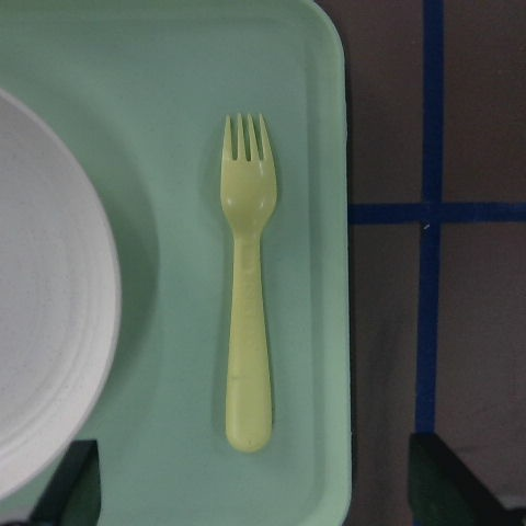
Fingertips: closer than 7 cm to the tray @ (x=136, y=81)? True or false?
False.
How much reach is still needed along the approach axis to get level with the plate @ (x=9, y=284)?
2.8 in.
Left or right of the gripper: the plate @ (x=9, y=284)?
Left.
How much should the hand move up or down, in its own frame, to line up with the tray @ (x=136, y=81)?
5.2 in up.
